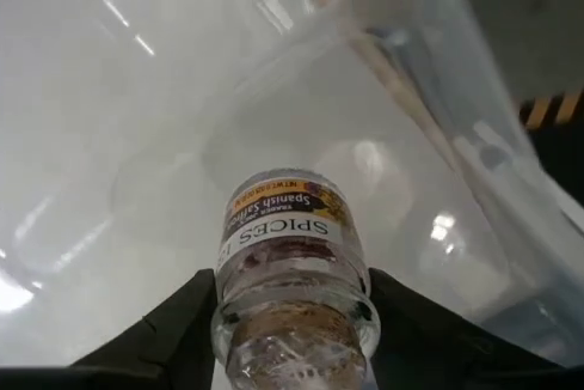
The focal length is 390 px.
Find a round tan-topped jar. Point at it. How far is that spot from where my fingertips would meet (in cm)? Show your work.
Where the fingertips would meet: pixel (291, 287), depth ≈ 11.0 cm
Round tan-topped jar: pixel (288, 287), depth ≈ 7.8 cm
Ahead = object depth - fingertip depth = 7.8 - 11.0 = -3.2 cm
Right of the fingertips ≈ -0.3 cm
Down from the fingertips ≈ -0.5 cm
Distance = √(ahead² + right² + down²) = √((-3.2)² + (-0.3)² + (-0.5)²) = 3.3 cm
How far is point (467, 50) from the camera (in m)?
0.18
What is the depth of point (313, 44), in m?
0.19
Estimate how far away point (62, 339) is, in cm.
29.1
